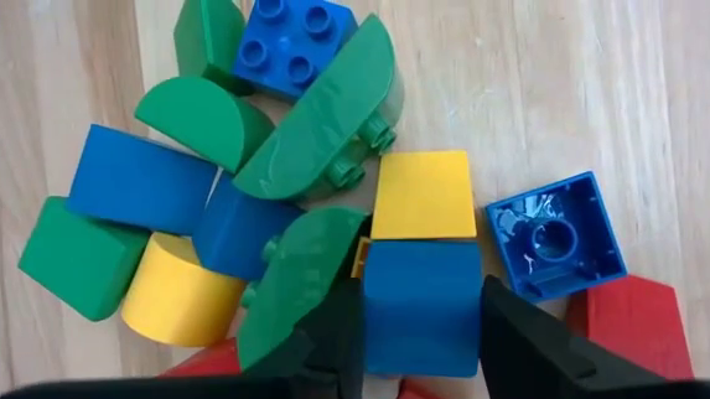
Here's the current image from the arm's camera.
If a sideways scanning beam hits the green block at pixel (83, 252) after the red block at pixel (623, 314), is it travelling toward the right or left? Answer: Left.
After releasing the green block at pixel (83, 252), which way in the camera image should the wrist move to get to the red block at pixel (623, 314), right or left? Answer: Right.
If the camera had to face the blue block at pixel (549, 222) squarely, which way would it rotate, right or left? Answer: Right.
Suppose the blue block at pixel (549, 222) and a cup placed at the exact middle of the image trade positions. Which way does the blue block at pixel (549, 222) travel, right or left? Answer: Left.
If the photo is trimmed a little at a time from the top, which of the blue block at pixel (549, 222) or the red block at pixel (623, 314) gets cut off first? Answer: The blue block.
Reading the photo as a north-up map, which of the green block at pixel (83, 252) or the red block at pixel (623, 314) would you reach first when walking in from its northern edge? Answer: The green block.
